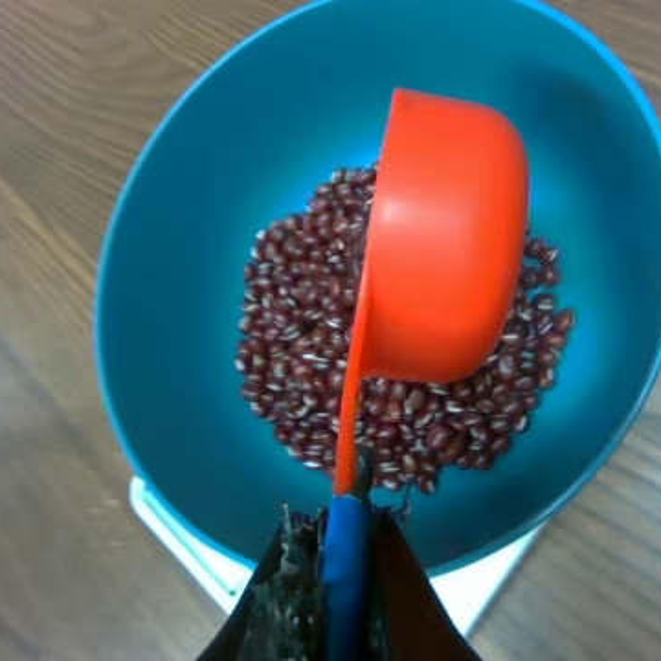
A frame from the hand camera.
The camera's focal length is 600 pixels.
To grasp the red scoop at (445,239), the jaws have to slide right.
Only counting the approach direction, the red scoop is forward of the fingertip plane by 3.1 cm.
Pointing the TCP at the red scoop means moving it in the image up.
